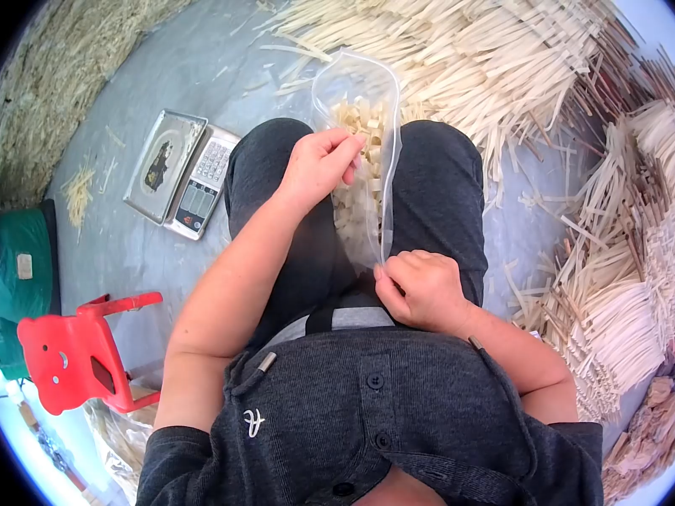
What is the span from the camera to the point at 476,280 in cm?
32.9

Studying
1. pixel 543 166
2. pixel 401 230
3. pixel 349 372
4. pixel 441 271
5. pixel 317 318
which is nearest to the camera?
pixel 349 372

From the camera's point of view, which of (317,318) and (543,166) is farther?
(543,166)

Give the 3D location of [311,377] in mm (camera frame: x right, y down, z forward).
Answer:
(-20, 90, 172)

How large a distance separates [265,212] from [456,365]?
0.234m

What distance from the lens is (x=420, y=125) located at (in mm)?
337

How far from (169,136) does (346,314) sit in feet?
2.496

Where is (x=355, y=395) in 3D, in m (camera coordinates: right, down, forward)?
(0.011, 0.101, 0.164)

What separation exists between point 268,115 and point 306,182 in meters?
0.621

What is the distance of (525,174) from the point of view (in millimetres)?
686

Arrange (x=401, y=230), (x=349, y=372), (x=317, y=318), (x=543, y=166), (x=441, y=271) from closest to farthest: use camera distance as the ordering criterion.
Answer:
(x=349, y=372) < (x=441, y=271) < (x=317, y=318) < (x=401, y=230) < (x=543, y=166)

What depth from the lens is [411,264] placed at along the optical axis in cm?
26.5

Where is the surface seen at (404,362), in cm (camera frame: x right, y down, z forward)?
(5.0, 8.4, 18.0)

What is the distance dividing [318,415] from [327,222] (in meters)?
0.271

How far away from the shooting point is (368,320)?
299 millimetres

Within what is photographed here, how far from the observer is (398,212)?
0.349m

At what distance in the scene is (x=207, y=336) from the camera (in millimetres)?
237

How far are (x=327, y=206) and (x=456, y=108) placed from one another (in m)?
0.590

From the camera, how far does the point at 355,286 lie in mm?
385

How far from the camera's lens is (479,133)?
0.661 m

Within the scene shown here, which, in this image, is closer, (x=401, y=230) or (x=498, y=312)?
(x=401, y=230)

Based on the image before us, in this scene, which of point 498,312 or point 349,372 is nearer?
point 349,372

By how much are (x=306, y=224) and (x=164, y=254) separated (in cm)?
65.2
